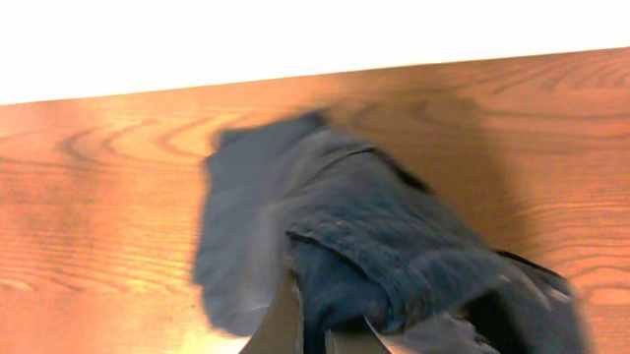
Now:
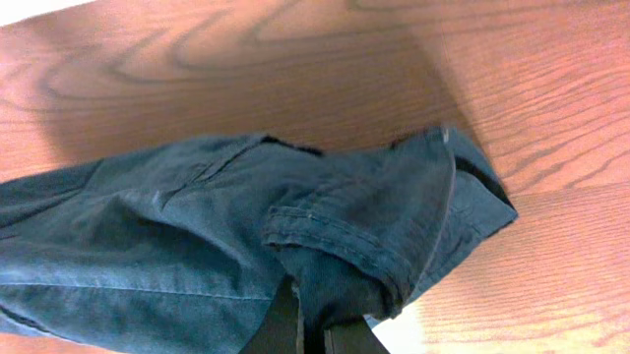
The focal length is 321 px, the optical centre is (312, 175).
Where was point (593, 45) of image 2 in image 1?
[539, 184]
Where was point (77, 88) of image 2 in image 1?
[132, 150]
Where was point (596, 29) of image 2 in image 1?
[541, 172]
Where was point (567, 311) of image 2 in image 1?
out of view
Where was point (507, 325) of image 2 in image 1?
out of view
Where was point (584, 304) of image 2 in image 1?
out of view
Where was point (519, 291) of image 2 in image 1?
out of view
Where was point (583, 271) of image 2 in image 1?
out of view
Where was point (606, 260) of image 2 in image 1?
out of view
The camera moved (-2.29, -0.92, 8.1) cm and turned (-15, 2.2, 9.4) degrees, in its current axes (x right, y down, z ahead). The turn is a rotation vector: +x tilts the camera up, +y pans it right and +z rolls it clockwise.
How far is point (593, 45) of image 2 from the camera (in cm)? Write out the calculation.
Match in image 1: (539, 184)
Lens distortion: small
Without the rotation = (539, 184) rotated by (15, -2.2, -9.4) degrees = (522, 62)
Parallax in x = 522 − 593 = -71 px
Pixels from centre = 522 − 312 = 210 px
Depth = (focal length × move right − pixels from centre × move ahead) ÷ parallax = (321 × (-2.29) − 210 × 8.1) ÷ (-71) = (-735.09 − 1701) ÷ (-71) = -2436.09 ÷ (-71) = 34.3 cm
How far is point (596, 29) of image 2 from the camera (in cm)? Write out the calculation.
Match in image 1: (541, 172)
Lens distortion: small
Without the rotation = (541, 172) rotated by (15, -2.2, -9.4) degrees = (524, 49)
Parallax in x = 524 − 596 = -72 px
Pixels from centre = 524 − 312 = 212 px
Depth = (focal length × move right − pixels from centre × move ahead) ÷ parallax = (321 × (-2.29) − 212 × 8.1) ÷ (-72) = (-735.09 − 1717.2) ÷ (-72) = -2452.29 ÷ (-72) = 34.1 cm
